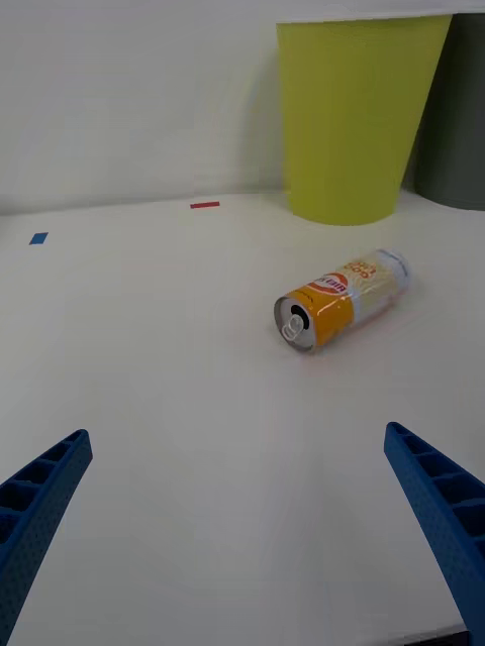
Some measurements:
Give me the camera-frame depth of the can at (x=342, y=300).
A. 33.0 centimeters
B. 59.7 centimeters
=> A
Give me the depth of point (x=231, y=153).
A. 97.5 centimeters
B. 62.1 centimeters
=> B
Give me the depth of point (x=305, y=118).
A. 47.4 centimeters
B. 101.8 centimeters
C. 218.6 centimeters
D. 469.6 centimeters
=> A
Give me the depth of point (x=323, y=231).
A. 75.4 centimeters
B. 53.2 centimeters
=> B
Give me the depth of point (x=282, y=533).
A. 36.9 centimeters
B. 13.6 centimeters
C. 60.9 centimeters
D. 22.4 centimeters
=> D
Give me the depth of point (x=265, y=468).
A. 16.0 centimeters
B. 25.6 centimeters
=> B
